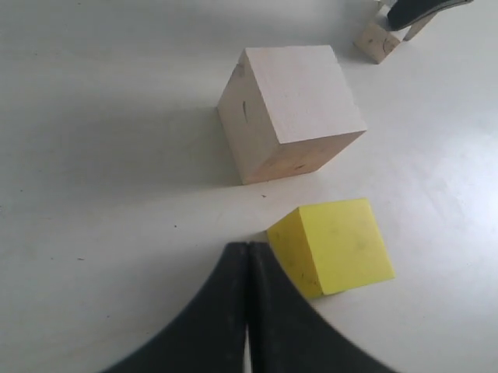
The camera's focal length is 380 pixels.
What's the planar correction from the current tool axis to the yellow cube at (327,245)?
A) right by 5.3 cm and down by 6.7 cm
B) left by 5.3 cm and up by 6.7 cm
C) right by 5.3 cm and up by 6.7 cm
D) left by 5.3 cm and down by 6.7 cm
A

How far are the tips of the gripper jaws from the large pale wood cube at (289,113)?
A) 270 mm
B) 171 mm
B

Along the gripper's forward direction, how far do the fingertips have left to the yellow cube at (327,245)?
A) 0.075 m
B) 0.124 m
B

